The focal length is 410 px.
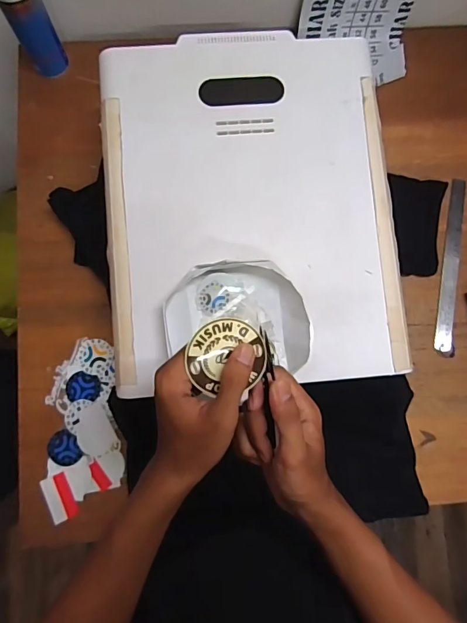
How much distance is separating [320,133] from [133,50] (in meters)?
0.29

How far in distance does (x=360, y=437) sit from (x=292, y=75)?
574 millimetres

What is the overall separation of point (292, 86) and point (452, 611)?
1.74m

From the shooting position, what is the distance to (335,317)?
0.57m

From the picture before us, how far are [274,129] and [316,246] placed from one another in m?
0.18

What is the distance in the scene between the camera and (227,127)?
0.59 metres

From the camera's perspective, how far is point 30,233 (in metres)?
0.71

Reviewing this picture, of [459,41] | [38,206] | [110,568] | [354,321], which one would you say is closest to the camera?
[110,568]

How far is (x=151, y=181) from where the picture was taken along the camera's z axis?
58.0 centimetres

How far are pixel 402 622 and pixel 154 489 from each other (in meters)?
0.24

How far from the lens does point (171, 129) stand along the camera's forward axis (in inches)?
23.19

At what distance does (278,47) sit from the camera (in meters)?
0.61

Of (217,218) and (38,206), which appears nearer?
(217,218)

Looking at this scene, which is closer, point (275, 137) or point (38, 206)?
point (275, 137)

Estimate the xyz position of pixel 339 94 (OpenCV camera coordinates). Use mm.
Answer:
(154, -317, 604)

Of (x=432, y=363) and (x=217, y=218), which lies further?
(x=432, y=363)

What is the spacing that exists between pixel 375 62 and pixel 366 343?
588mm

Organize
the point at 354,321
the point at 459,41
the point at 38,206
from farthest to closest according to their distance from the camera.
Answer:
the point at 459,41 > the point at 38,206 > the point at 354,321

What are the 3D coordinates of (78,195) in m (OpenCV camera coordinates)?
(-0.265, -0.198, 0.707)

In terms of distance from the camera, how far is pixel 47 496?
66.3 cm

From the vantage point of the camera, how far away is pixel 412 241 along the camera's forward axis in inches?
29.47

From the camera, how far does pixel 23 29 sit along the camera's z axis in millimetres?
698

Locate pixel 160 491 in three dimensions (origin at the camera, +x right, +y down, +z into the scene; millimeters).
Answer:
(-60, 147, 338)
